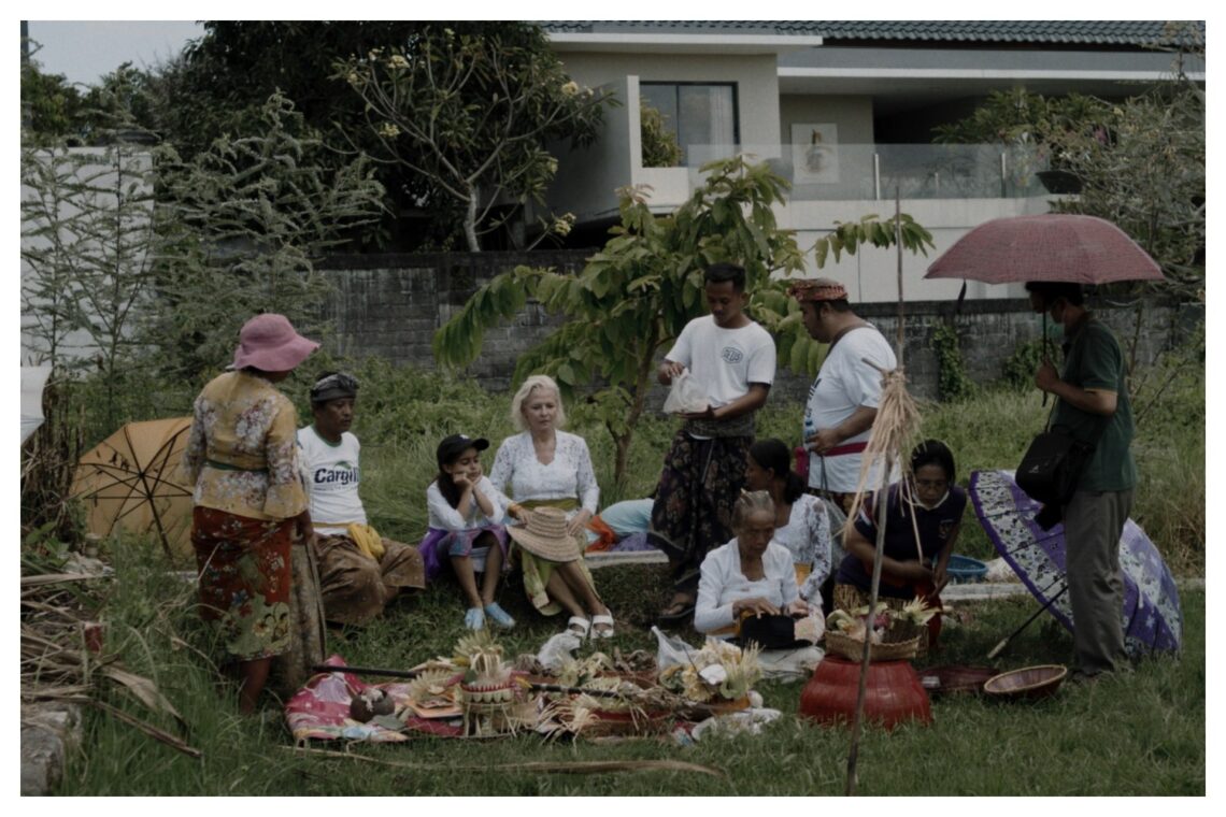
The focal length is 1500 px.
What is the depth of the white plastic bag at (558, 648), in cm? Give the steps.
Opposite edges: (539, 666), (579, 636)
Actual span ~ 25.3 cm
Span in pixels = sqrt((579 - 539)**2 + (666 - 636)**2) = 50 px
Distance from the camera = focal length * actual span / span in pixels = 1500 * 25.3 / 50 = 759.0 cm
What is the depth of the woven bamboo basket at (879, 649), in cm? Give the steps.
Opposite edges: (824, 645), (918, 652)
Actual span ~ 39.9 cm
Span in pixels = sqrt((918 - 824)**2 + (652 - 645)**2) = 94 px
Distance from the camera = focal length * actual span / span in pixels = 1500 * 39.9 / 94 = 636.7 cm
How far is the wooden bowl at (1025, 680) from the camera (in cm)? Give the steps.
Opposite edges: (982, 686), (1066, 677)
Actual span ~ 38.2 cm
Span in pixels = sqrt((1066 - 982)**2 + (686 - 677)**2) = 84 px
Distance from the camera = focal length * actual span / span in pixels = 1500 * 38.2 / 84 = 682.1 cm
